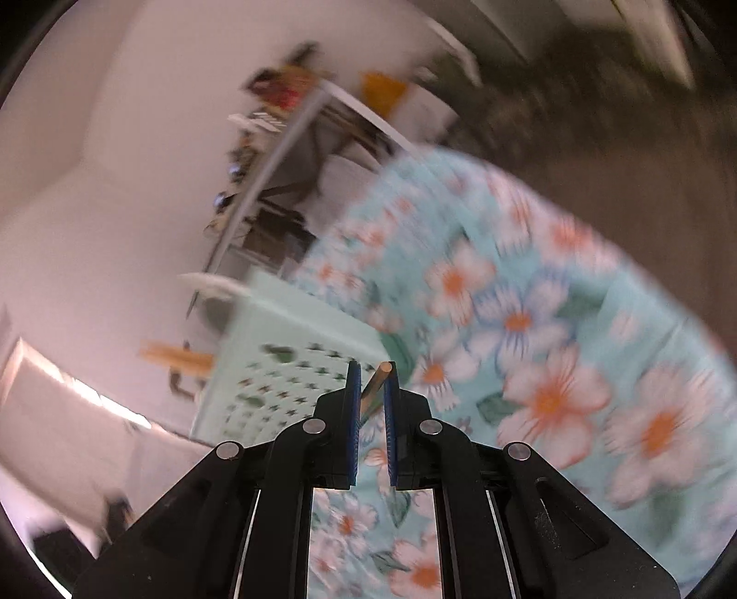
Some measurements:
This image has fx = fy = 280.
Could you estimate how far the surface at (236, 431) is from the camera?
About 8.7 in from the camera.
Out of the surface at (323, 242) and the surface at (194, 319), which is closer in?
Pretty sure it's the surface at (323, 242).
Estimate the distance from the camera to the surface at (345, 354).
Close to 8.2 in.
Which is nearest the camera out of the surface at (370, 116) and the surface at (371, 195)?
The surface at (371, 195).
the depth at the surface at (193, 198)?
The depth is 73.7 in.
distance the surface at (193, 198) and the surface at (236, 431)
Best guess: 93.3 in.
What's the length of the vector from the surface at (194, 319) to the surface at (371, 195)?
About 67.6 in.
